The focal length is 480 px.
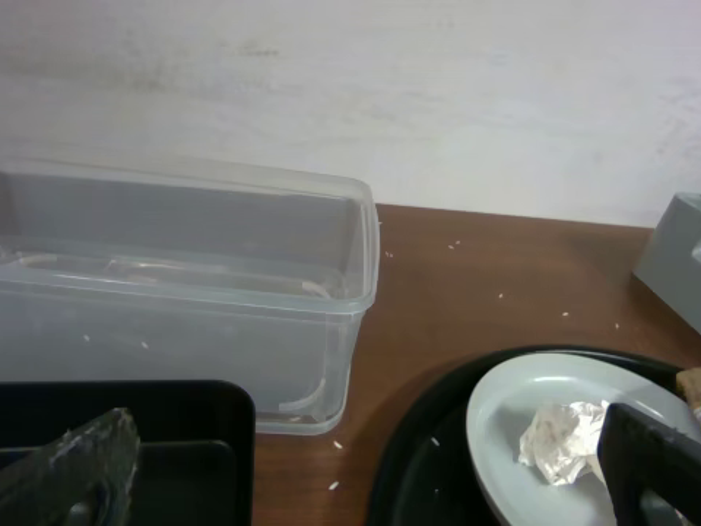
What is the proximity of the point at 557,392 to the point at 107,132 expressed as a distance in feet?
1.808

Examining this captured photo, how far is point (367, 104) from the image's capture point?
57.1 centimetres

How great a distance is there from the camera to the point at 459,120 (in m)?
0.589

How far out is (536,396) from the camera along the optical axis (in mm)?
341

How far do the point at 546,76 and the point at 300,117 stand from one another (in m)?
0.307

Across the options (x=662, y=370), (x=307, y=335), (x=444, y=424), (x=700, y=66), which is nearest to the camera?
(x=307, y=335)

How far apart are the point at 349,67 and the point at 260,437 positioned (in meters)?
0.423

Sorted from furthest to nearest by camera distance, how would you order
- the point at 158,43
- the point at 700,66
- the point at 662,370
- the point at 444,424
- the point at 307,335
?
the point at 700,66 → the point at 158,43 → the point at 662,370 → the point at 444,424 → the point at 307,335

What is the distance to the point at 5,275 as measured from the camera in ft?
0.783

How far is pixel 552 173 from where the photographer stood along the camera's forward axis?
2.081 feet

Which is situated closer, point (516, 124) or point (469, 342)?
point (469, 342)

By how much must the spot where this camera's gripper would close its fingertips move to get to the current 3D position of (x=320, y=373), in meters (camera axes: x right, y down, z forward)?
(-0.021, 0.030, 0.180)

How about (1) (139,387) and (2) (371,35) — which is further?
(2) (371,35)

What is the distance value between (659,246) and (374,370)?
1.257ft

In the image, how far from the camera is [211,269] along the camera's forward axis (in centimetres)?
44.3

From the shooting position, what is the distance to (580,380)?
0.353m

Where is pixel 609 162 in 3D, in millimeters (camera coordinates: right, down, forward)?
(357, -138, 633)

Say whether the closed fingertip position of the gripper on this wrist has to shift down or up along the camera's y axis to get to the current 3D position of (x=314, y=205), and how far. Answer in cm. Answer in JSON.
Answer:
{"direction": "up", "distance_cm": 8.3}

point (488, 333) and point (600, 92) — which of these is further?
point (600, 92)

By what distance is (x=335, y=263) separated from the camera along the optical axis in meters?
0.436

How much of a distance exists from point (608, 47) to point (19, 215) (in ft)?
2.134

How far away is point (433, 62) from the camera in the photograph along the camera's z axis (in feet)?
1.811

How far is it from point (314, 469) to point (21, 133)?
529 millimetres

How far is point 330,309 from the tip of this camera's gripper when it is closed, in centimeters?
15.4

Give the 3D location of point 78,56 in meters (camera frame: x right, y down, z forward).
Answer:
(-0.295, -0.224, 0.524)

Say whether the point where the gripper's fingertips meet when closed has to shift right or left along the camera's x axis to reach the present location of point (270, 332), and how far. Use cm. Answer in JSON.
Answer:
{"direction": "left", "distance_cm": 4.6}

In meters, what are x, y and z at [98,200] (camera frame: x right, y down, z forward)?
(-0.215, -0.053, 0.414)
